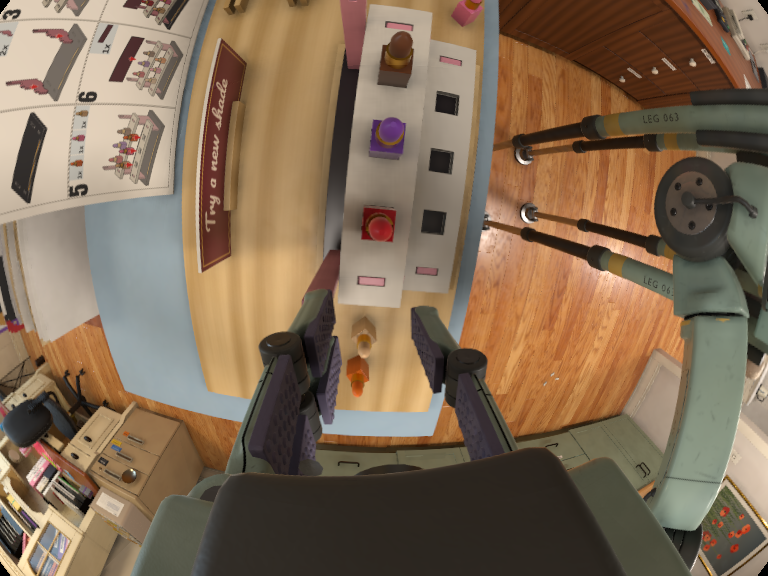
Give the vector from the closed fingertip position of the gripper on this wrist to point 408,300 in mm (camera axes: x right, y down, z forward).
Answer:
(33, -11, 200)

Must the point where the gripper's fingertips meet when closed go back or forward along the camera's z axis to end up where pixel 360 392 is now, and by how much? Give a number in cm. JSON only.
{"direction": "forward", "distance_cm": 16.4}

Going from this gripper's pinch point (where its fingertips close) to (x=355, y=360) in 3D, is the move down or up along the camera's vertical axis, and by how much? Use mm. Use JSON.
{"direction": "down", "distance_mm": 64}

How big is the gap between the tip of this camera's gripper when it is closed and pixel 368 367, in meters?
0.23

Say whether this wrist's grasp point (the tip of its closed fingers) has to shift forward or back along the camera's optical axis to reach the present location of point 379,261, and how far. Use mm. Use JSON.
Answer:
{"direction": "forward", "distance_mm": 76}

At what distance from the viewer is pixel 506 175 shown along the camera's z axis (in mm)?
1112

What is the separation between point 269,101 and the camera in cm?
24.4

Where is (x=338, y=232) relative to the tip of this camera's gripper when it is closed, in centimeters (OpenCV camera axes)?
(-4.3, -8.3, 15.5)

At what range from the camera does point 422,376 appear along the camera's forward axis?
369 mm

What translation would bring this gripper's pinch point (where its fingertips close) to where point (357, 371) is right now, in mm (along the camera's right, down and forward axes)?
(-27, 71, 189)

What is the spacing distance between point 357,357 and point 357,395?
61mm

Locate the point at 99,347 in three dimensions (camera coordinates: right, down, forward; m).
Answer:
(-2.003, 0.419, 1.251)

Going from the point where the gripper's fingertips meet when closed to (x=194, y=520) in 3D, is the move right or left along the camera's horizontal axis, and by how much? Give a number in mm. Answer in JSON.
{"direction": "left", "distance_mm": 26}

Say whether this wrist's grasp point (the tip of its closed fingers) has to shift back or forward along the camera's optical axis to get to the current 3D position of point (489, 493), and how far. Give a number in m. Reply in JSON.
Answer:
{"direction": "back", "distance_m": 0.114}

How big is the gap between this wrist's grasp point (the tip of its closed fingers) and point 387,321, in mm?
208

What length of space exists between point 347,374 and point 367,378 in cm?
2.4

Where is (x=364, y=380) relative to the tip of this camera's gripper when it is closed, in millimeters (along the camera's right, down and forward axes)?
(-19, 84, 194)

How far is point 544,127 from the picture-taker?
1.04 metres

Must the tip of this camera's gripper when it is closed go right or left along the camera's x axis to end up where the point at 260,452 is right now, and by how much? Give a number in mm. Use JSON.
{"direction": "left", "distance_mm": 22}
